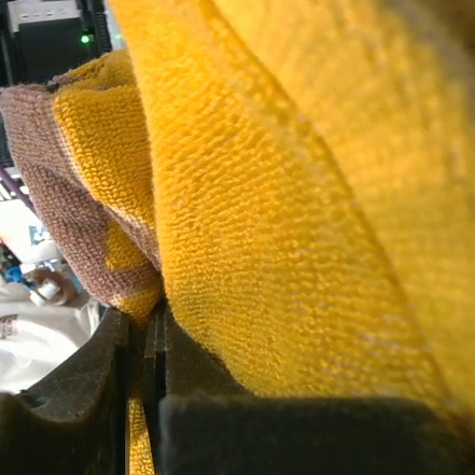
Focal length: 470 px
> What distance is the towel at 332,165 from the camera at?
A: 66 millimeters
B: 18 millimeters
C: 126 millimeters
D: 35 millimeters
A
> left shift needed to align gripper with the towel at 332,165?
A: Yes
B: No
B
